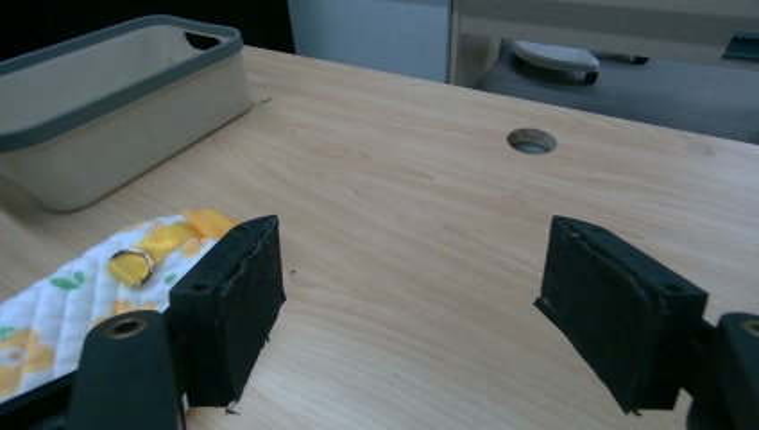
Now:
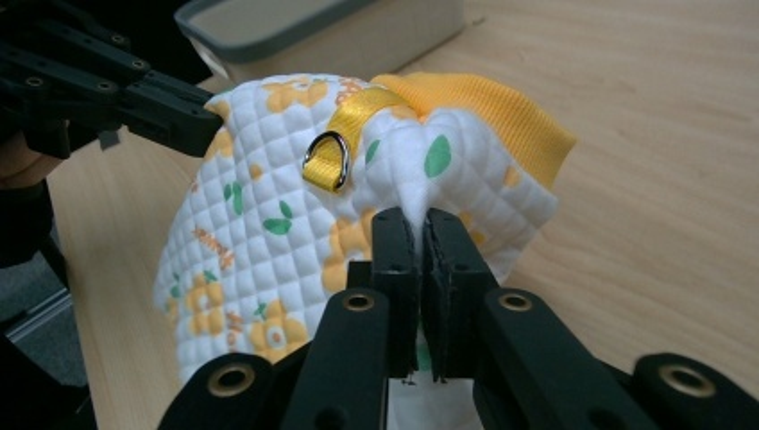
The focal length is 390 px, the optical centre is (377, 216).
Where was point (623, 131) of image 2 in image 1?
[358, 191]
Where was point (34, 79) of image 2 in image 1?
out of view
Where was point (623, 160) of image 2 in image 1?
[355, 213]
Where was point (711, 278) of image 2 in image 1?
[395, 293]
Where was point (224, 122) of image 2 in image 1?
moved
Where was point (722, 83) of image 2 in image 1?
[422, 152]
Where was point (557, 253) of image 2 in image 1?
[300, 292]
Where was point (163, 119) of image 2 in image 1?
moved
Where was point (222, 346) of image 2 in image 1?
out of view
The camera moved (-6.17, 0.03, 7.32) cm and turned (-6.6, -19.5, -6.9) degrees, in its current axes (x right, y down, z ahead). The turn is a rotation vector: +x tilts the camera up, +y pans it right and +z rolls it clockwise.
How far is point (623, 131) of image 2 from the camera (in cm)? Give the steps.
Same point in image 1: (358, 191)
Lens distortion: small
With the camera's turn undone = (358, 191) rotated by (6.6, 19.5, 6.9) degrees = (501, 149)
Parallax in x = 501 − 623 = -122 px
Pixels from centre = 501 − 377 = 124 px
Depth = (focal length × move right − pixels from centre × move ahead) ÷ parallax = (390 × (-6.17) − 124 × 7.32) ÷ (-122) = (-2406.3 − 907.68) ÷ (-122) = -3313.98 ÷ (-122) = 27.2 cm
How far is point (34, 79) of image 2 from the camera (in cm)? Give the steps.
Same point in image 1: out of view, so can't triangulate
Depth ≈ 15.4 cm
